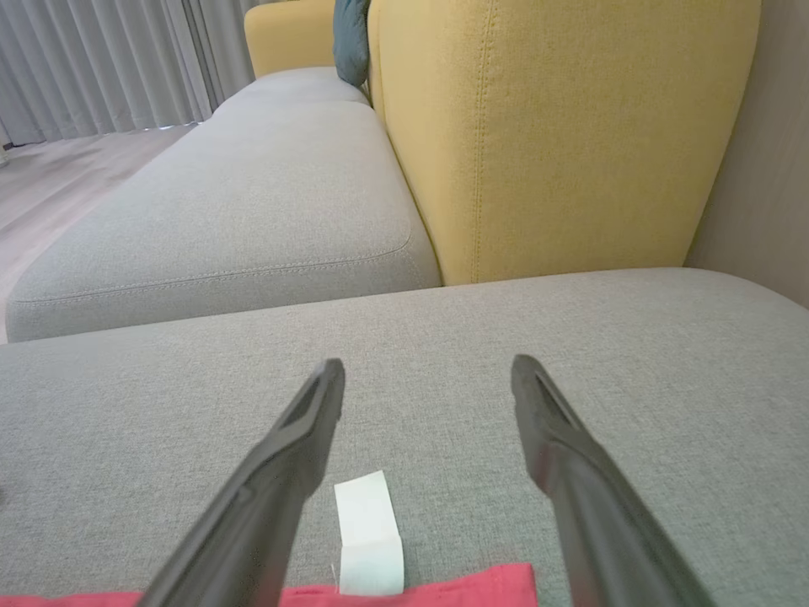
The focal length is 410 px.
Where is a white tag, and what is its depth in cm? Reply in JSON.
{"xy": [366, 530], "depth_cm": 18.7}
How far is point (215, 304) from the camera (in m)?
0.500
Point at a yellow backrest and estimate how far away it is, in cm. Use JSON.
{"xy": [557, 126], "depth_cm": 39.6}
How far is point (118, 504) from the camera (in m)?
0.203
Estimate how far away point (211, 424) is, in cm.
24.4
